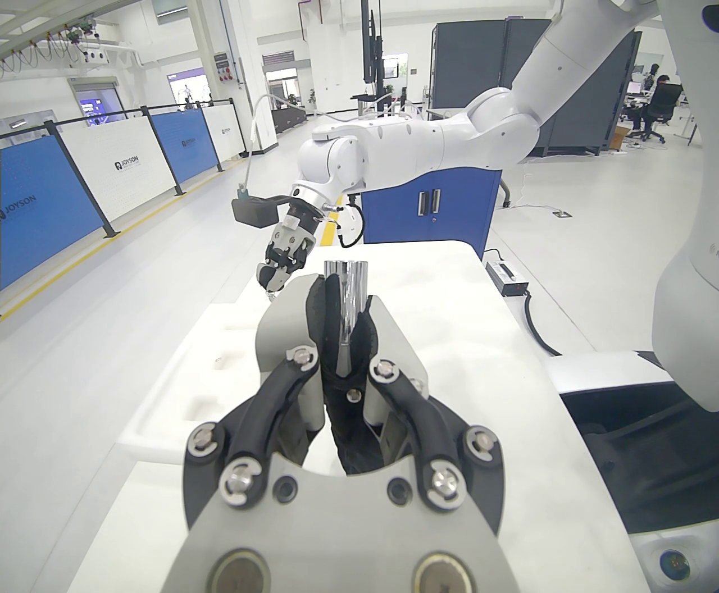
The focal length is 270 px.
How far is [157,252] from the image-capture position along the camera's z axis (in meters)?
2.438

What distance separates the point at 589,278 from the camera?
156.7 centimetres

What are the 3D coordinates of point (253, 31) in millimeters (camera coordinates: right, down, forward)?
(-1628, -4852, 4502)

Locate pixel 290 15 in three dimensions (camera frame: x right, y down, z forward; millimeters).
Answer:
(-1145, -6191, 5392)

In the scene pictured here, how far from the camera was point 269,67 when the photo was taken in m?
5.874

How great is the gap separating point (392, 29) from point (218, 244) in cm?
593.3

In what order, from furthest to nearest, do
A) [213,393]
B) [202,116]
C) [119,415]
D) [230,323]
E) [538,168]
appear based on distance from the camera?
1. [202,116]
2. [538,168]
3. [119,415]
4. [230,323]
5. [213,393]

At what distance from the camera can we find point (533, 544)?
24.9 centimetres

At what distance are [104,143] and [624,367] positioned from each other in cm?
449.6

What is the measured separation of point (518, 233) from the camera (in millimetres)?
2090

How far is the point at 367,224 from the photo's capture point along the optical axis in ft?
4.388

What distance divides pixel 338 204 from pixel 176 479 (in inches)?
18.91

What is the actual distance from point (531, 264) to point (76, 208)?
4.113 metres

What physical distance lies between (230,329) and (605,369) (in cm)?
94.1

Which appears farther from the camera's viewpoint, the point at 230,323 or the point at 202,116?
the point at 202,116

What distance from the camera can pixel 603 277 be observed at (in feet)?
5.120

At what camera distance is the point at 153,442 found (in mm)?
337

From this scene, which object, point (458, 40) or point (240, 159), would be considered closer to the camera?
point (458, 40)

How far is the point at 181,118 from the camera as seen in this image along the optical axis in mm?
3900

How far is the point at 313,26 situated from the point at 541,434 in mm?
8109

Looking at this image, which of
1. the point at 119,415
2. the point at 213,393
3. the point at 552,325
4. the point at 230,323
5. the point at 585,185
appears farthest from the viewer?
the point at 585,185

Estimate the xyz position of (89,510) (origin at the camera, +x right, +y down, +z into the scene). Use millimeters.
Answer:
(-881, 724, 829)

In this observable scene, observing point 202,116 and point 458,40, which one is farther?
point 202,116
